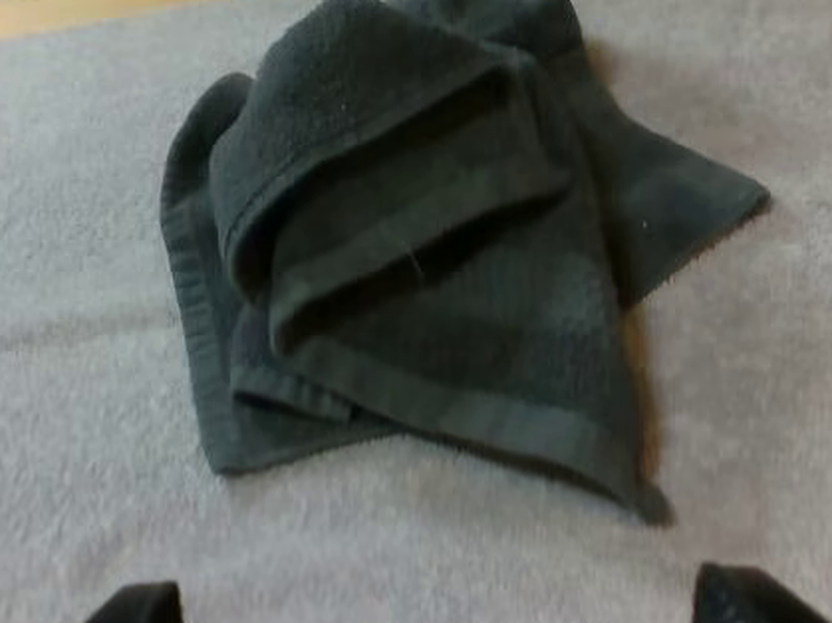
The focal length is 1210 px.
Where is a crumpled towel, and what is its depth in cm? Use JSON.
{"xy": [417, 219], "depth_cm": 43.4}
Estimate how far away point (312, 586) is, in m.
0.40
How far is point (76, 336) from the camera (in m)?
0.51
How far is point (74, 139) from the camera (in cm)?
62.0
